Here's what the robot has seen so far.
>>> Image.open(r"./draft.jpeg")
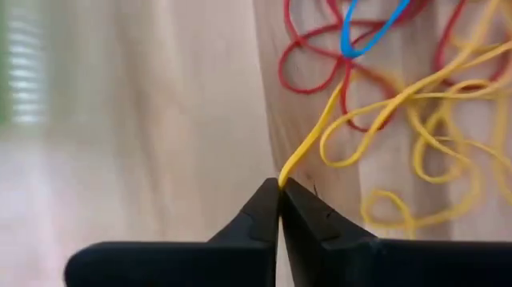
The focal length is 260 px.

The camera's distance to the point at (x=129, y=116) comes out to 14.6 centimeters.
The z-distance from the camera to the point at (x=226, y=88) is 14.0 centimeters.
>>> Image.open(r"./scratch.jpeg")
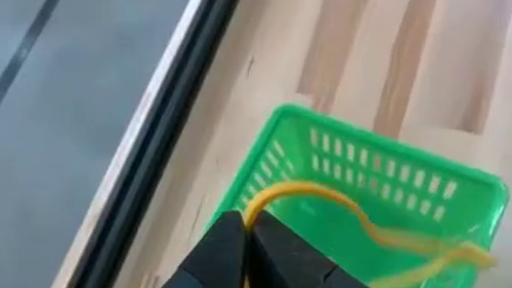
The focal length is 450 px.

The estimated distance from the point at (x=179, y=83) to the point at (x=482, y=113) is 19.5 centimeters.
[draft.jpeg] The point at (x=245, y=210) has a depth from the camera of 7.5 centimeters.
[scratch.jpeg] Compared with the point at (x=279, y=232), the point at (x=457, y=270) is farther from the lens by 10.9 centimeters.
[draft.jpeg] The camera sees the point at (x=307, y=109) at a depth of 13.7 centimeters.
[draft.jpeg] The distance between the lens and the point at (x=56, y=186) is 15.3 centimeters.
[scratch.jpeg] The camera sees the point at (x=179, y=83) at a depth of 32.3 centimeters.
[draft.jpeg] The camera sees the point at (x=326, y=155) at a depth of 13.8 centimeters.
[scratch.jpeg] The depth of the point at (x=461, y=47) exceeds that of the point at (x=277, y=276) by 22.3 centimeters.
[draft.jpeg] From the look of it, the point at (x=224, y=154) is 14.3 centimeters from the camera.
